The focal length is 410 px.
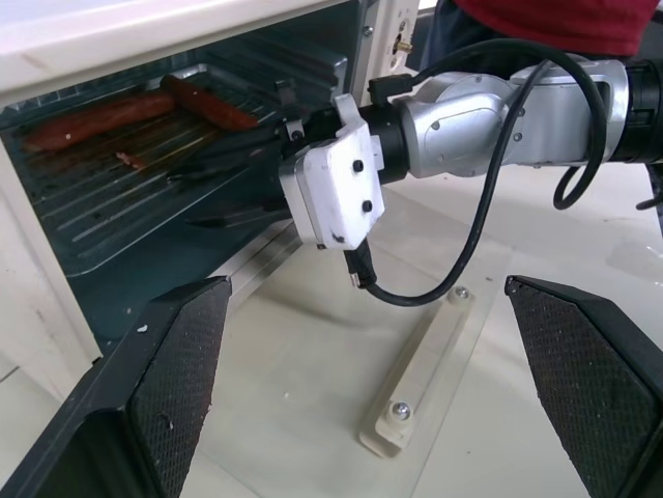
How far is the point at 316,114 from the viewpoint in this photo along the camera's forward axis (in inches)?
9.04

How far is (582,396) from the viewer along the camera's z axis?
73 millimetres

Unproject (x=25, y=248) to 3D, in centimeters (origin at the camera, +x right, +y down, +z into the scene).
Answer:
(-9.8, -0.1, 13.0)

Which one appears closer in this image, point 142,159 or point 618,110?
point 618,110

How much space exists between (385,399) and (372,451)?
0.03 metres

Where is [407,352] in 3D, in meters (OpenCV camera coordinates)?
(0.050, 0.067, 0.269)

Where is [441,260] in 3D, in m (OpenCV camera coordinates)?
(0.090, 0.008, 0.335)

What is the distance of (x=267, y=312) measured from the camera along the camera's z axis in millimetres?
274

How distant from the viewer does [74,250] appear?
0.710 feet

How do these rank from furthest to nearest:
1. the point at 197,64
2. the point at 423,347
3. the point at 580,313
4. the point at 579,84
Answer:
the point at 197,64
the point at 423,347
the point at 579,84
the point at 580,313

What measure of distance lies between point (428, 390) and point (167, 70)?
1.054ft

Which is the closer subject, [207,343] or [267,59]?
[207,343]

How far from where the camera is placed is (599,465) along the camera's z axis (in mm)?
68

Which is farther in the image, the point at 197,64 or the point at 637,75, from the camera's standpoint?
the point at 197,64

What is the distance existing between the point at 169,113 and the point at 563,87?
26.7 cm

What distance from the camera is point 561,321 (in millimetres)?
80

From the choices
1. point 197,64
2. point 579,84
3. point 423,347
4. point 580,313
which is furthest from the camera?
point 197,64

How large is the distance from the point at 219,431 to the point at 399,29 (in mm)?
290

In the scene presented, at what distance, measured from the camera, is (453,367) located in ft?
0.87

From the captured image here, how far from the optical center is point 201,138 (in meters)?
0.30

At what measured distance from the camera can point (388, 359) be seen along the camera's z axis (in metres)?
0.26

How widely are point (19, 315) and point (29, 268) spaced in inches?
1.09

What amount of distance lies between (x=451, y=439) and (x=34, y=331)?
8.35 inches
